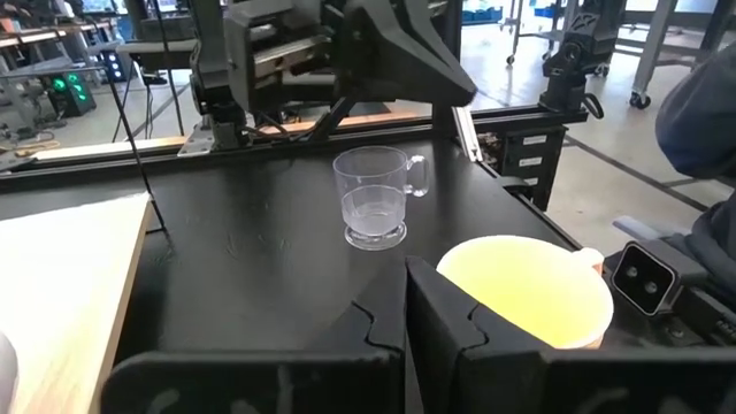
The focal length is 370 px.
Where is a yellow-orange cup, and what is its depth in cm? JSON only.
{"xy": [531, 286], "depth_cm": 21.4}
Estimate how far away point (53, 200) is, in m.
0.516
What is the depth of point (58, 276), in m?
0.300
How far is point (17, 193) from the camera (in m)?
0.541
